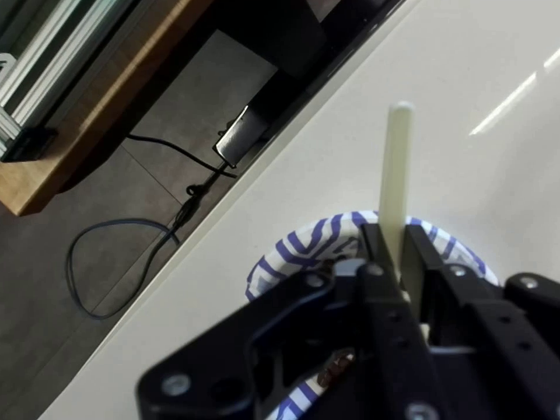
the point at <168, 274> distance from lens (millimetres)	289
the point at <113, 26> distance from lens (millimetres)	360
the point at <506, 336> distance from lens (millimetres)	88
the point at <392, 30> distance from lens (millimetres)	230
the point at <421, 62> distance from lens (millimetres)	227
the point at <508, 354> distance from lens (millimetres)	82
